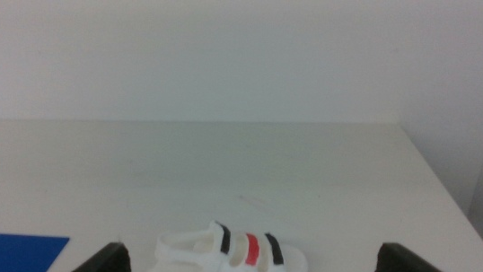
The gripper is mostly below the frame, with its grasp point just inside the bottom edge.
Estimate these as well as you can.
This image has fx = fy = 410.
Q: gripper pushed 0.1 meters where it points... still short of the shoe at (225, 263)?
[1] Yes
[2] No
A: [1] Yes
